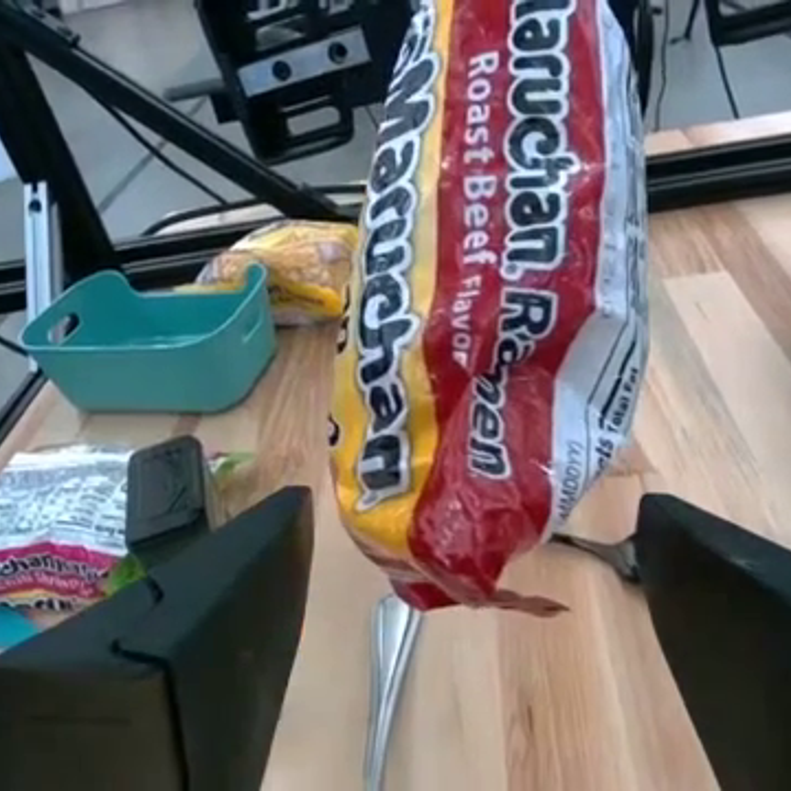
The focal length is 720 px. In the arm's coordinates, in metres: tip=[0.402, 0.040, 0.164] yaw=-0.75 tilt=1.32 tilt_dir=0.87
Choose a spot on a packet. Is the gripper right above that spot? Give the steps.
Packet: pixel (497, 288)
Spot straight below the gripper: (480, 521)
Error right in the image ~ 0.007 m
Error up in the image ~ 0.008 m
Image right, in the arm's axes = (cos(yaw), sin(yaw)) = (cos(-0.75), sin(-0.75)) = (0.732, -0.682)
Image up, in the arm's axes = (-sin(yaw), cos(yaw)) = (0.682, 0.732)
Move = error right * image right + error up * image up = 0.007 * (0.732, -0.682) + 0.008 * (0.682, 0.732) = (0.011, 0.001) m
Goal = tip + move = (0.402, 0.040) + (0.011, 0.001) = (0.413, 0.041) m
Distance to move = sqrt(0.011**2 + 0.001**2) = 0.011 m
Lined up (within 0.02 m)? 0.011 < 0.02, so yes
